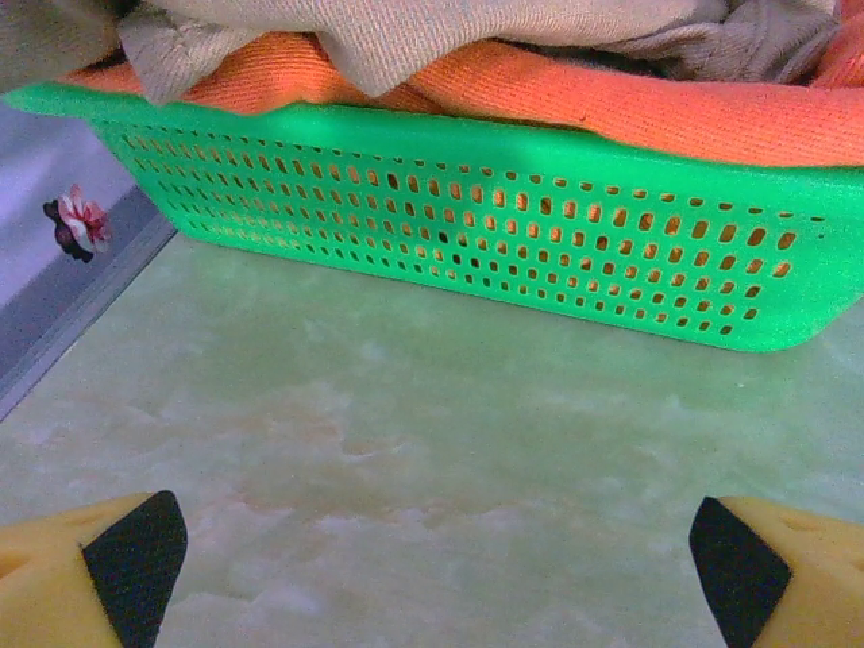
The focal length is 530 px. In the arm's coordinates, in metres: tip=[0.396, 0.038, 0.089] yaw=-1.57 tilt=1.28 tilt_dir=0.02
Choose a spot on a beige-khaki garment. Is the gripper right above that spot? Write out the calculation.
Beige-khaki garment: at (446, 35)
Going straight down, the gripper lands at: (453, 614)
Error right in the image: about 0.004 m
Error up in the image: about 0.076 m
Image right, in the arm's axes = (cos(yaw), sin(yaw)) = (cos(-1.57), sin(-1.57)) = (0.001, -1.000)
Image up, in the arm's axes = (-sin(yaw), cos(yaw)) = (1.000, 0.001)
Move = error right * image right + error up * image up = 0.004 * (0.001, -1.000) + 0.076 * (1.000, 0.001) = (0.076, -0.004) m
Target = tip + move = (0.396, 0.038) + (0.076, -0.004) = (0.472, 0.034) m
Distance to move = sqrt(0.076^2 + (-0.004)^2) = 0.076 m
Lined up (within 0.02 m)? 0.076 >= 0.02, so no
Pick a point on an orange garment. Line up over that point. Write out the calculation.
Orange garment: at (648, 115)
Going straight down, the gripper lands at: (453, 614)
Error right in the image: about 0.046 m
Error up in the image: about 0.066 m
Image right, in the arm's axes = (cos(yaw), sin(yaw)) = (cos(-1.57), sin(-1.57)) = (0.001, -1.000)
Image up, in the arm's axes = (-sin(yaw), cos(yaw)) = (1.000, 0.001)
Move = error right * image right + error up * image up = 0.046 * (0.001, -1.000) + 0.066 * (1.000, 0.001) = (0.066, -0.046) m
Target = tip + move = (0.396, 0.038) + (0.066, -0.046) = (0.462, -0.008) m
Distance to move = sqrt(0.066^2 + (-0.046)^2) = 0.080 m
Lined up to begin with (within 0.02 m)? 0.080 >= 0.02, so no
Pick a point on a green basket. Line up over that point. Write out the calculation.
Green basket: at (473, 230)
Going straight down, the gripper lands at: (453, 614)
Error right in the image: about 0.010 m
Error up in the image: about 0.105 m
Image right, in the arm's axes = (cos(yaw), sin(yaw)) = (cos(-1.57), sin(-1.57)) = (0.001, -1.000)
Image up, in the arm's axes = (-sin(yaw), cos(yaw)) = (1.000, 0.001)
Move = error right * image right + error up * image up = 0.010 * (0.001, -1.000) + 0.105 * (1.000, 0.001) = (0.105, -0.010) m
Target = tip + move = (0.396, 0.038) + (0.105, -0.010) = (0.501, 0.028) m
Distance to move = sqrt(0.105^2 + (-0.010)^2) = 0.105 m
Lined up to begin with (within 0.02 m)? 0.105 >= 0.02, so no
